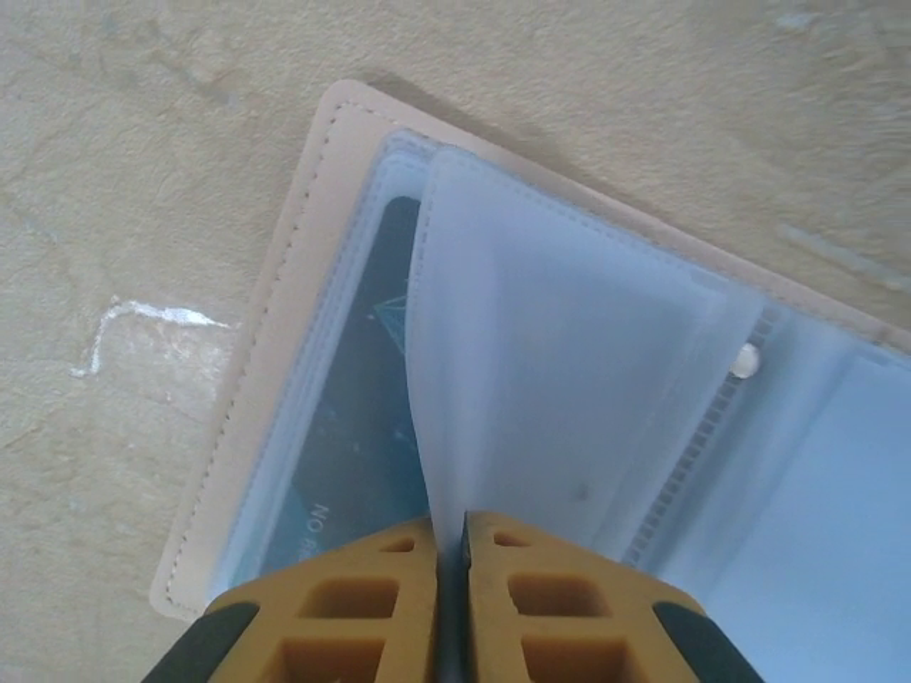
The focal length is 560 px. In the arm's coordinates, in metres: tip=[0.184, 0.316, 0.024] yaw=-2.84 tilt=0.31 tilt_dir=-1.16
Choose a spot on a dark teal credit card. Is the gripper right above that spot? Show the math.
Dark teal credit card: at (373, 397)
Going straight down, the gripper lands at: (456, 540)
Offset right in the picture ≈ -0.015 m
Offset up in the picture ≈ 0.022 m
Picture right, in the arm's axes = (cos(yaw), sin(yaw)) = (cos(-2.84), sin(-2.84)) = (-0.955, -0.297)
Picture up, in the arm's axes = (-sin(yaw), cos(yaw)) = (0.297, -0.955)
Move = offset right · picture right + offset up · picture up = -0.015 · (-0.955, -0.297) + 0.022 · (0.297, -0.955) = (0.021, -0.017) m
New position = tip + move = (0.184, 0.316) + (0.021, -0.017) = (0.205, 0.299) m
Distance to move = √(0.021² + (-0.017)²) = 0.027 m
Lined up (within 0.02 m)? 0.027 ≥ 0.02, so no
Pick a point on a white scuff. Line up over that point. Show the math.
White scuff: at (177, 316)
Going straight down, the gripper lands at: (456, 540)
Offset right in the picture ≈ -0.052 m
Offset up in the picture ≈ 0.036 m
Picture right, in the arm's axes = (cos(yaw), sin(yaw)) = (cos(-2.84), sin(-2.84)) = (-0.955, -0.297)
Picture up, in the arm's axes = (-sin(yaw), cos(yaw)) = (0.297, -0.955)
Move = offset right · picture right + offset up · picture up = -0.052 · (-0.955, -0.297) + 0.036 · (0.297, -0.955) = (0.060, -0.019) m
New position = tip + move = (0.184, 0.316) + (0.060, -0.019) = (0.244, 0.297) m
Distance to move = √(0.060² + (-0.019)²) = 0.063 m
Already lined up (within 0.02 m)? 0.063 ≥ 0.02, so no
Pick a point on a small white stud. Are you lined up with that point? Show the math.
Small white stud: at (743, 360)
Going straight down, the gripper lands at: (456, 540)
Offset right in the picture ≈ 0.049 m
Offset up in the picture ≈ 0.030 m
Picture right, in the arm's axes = (cos(yaw), sin(yaw)) = (cos(-2.84), sin(-2.84)) = (-0.955, -0.297)
Picture up, in the arm's axes = (-sin(yaw), cos(yaw)) = (0.297, -0.955)
Move = offset right · picture right + offset up · picture up = 0.049 · (-0.955, -0.297) + 0.030 · (0.297, -0.955) = (-0.038, -0.043) m
New position = tip + move = (0.184, 0.316) + (-0.038, -0.043) = (0.146, 0.273) m
Distance to move = √((-0.038)² + (-0.043)²) = 0.057 m
Lined up (within 0.02 m)? 0.057 ≥ 0.02, so no
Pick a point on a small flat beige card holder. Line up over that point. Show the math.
Small flat beige card holder: at (271, 356)
Going straight down, the gripper lands at: (456, 540)
Offset right in the picture ≈ -0.034 m
Offset up in the picture ≈ 0.028 m
Picture right, in the arm's axes = (cos(yaw), sin(yaw)) = (cos(-2.84), sin(-2.84)) = (-0.955, -0.297)
Picture up, in the arm's axes = (-sin(yaw), cos(yaw)) = (0.297, -0.955)
Move = offset right · picture right + offset up · picture up = -0.034 · (-0.955, -0.297) + 0.028 · (0.297, -0.955) = (0.041, -0.017) m
New position = tip + move = (0.184, 0.316) + (0.041, -0.017) = (0.225, 0.299) m
Distance to move = √(0.041² + (-0.017)²) = 0.044 m
Already lined up (within 0.02 m)? 0.044 ≥ 0.02, so no
